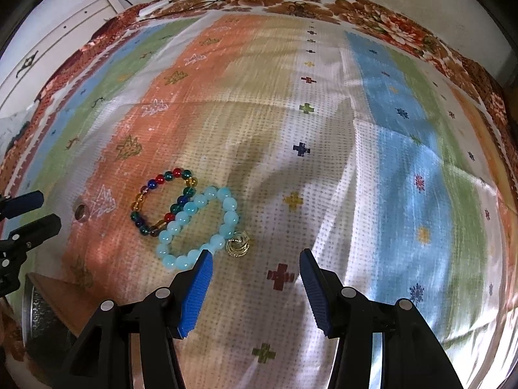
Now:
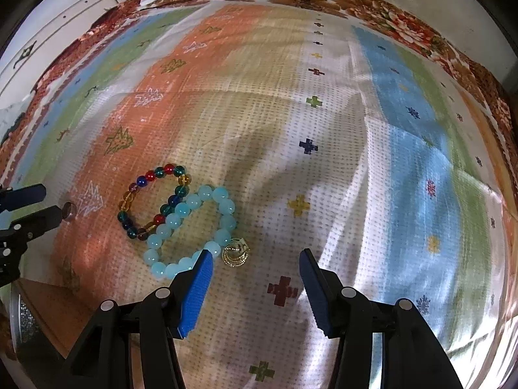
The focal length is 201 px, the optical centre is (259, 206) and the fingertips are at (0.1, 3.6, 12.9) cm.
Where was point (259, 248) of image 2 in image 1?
[259, 239]
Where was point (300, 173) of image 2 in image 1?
[294, 173]
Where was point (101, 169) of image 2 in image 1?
[113, 175]
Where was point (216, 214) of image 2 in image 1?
[220, 212]
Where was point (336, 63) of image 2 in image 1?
[328, 70]
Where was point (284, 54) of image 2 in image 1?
[279, 65]
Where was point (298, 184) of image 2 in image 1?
[292, 182]
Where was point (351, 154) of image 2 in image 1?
[341, 154]
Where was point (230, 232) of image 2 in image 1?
[233, 227]
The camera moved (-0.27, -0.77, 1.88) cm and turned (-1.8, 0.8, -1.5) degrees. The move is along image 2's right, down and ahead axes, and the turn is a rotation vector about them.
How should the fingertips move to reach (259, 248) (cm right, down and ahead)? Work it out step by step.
Same point in image 1: (259, 239)
Lens distortion: small
With the camera's turn undone = (259, 239) rotated by (1.8, -0.8, 1.5) degrees = (255, 233)
Disparity in y = 233 - 248 = -15 px
Pixels from centre = 233 - 206 = 27 px
Depth = (focal length * move down - pixels from centre * move ahead) / disparity = (201 * (-0.77) - 27 * 1.88) / (-15) = (-154.77 - 50.76) / (-15) = -205.53 / (-15) = 13.7 cm
Right of the camera = (x - centre x) * depth / focal length = (259 - 259) * 13.7 / 201 = 0.0 cm
Down from the camera = (y - centre y) * depth / focal length = (248 - 206) * 13.7 / 201 = 2.9 cm
From the fingertips = (right, down, depth) - fingertips = (0.0, 2.9, 13.7) - (0.1, 3.6, 12.9) = (-0.1, -0.7, 0.8) cm
Would the fingertips close on that exact spot? maybe
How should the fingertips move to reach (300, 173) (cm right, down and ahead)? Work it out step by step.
Same point in image 1: (294, 173)
Lens distortion: small
With the camera's turn undone = (294, 173) rotated by (1.8, -0.8, 1.5) degrees = (292, 167)
Disparity in x = 292 - 300 = -8 px, too small to triangulate
Depth ≈ 14.9 cm
Right of the camera = (x - centre x) * depth / focal length = (300 - 259) * 14.9 / 201 = 3.0 cm
Down from the camera = (y - centre y) * depth / focal length = (173 - 206) * 14.9 / 201 = -2.4 cm
From the fingertips = (right, down, depth) - fingertips = (3.0, -2.4, 14.9) - (0.1, 3.6, 12.9) = (2.9, -6.0, 2.0) cm
Would the fingertips close on that exact spot? no
